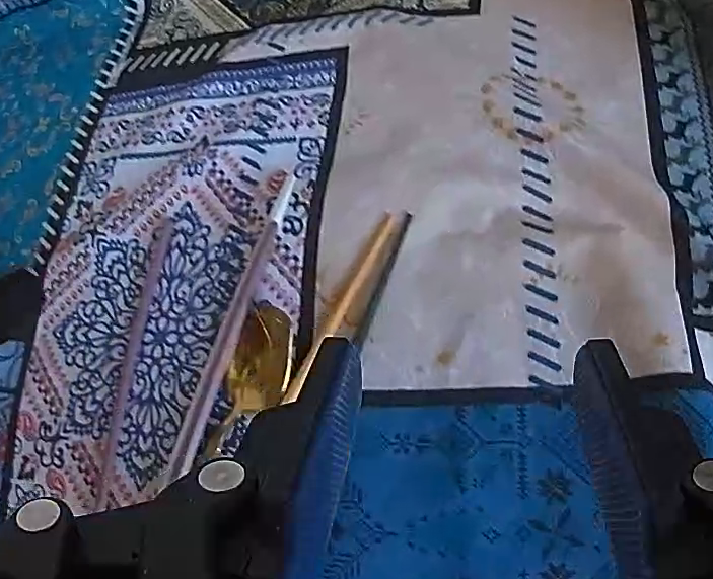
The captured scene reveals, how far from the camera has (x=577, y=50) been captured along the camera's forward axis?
304 millimetres

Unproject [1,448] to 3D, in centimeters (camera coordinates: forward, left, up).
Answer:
(30.7, 20.3, -9.5)

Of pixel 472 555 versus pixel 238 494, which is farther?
pixel 472 555

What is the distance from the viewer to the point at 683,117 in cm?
27.2

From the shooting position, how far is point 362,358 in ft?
0.892

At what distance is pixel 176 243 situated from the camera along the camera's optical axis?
0.323 meters

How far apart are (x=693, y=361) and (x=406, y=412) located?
11.8 centimetres

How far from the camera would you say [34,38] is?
0.451 meters

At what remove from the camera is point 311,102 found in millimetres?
335

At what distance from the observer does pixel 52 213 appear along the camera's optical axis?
35.9cm

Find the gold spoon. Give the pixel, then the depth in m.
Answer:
(260,346), 0.277 m

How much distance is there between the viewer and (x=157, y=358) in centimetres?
30.1

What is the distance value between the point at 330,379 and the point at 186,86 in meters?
0.311

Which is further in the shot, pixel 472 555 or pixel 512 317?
pixel 512 317

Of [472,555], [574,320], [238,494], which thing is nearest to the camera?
[238,494]

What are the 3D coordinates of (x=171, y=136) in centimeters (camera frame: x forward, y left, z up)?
(35.5, 11.2, 8.7)

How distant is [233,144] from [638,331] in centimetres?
23.0

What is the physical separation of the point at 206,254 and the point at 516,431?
6.91 inches
